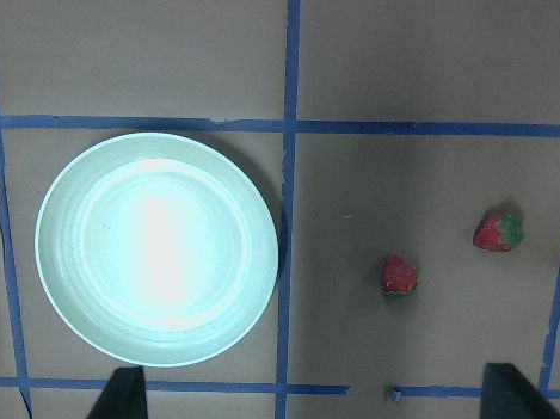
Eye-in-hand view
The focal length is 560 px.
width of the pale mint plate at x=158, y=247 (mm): 196
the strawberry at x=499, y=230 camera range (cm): 44
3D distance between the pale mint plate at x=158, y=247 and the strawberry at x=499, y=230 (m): 0.28
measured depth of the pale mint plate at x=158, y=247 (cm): 47
